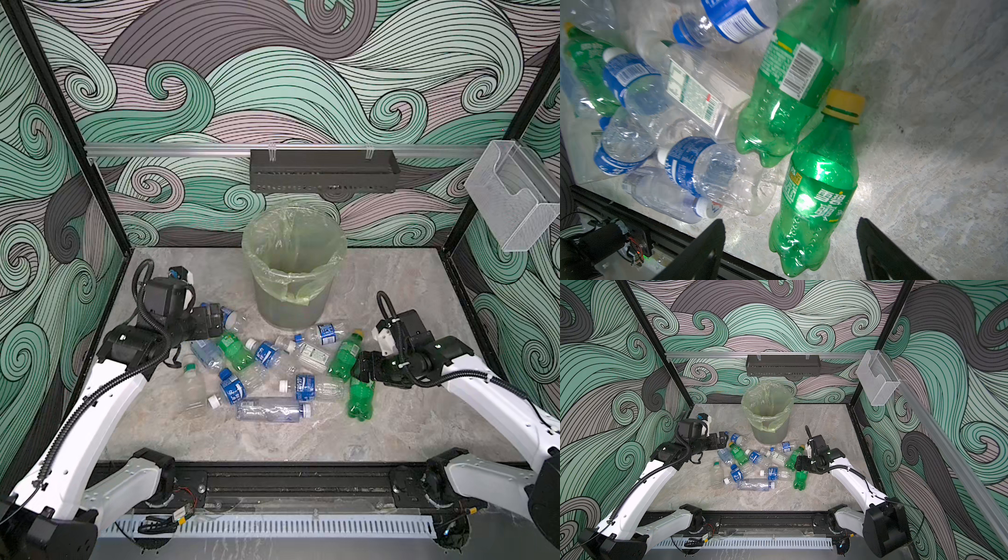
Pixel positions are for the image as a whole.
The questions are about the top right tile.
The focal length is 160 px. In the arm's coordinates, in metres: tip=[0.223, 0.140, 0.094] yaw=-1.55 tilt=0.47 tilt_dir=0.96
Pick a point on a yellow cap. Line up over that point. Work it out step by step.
Yellow cap: pixel (845, 103)
Spot straight below the gripper: (803, 198)
Offset right in the image ≈ 0.025 m
Offset up in the image ≈ 0.068 m
Image right, in the arm's axes = (cos(yaw), sin(yaw)) = (cos(-1.55), sin(-1.55)) = (0.021, -1.000)
Image up, in the arm's axes = (-sin(yaw), cos(yaw)) = (1.000, 0.021)
Move = offset right × image right + offset up × image up = 0.025 × (0.021, -1.000) + 0.068 × (1.000, 0.021) = (0.069, -0.024) m
Goal = tip + move = (0.223, 0.140) + (0.069, -0.024) = (0.292, 0.116) m
Distance to move = √(0.069² + (-0.024)²) = 0.073 m
Lined up before moving (within 0.02 m)? 0.073 ≥ 0.02, so no
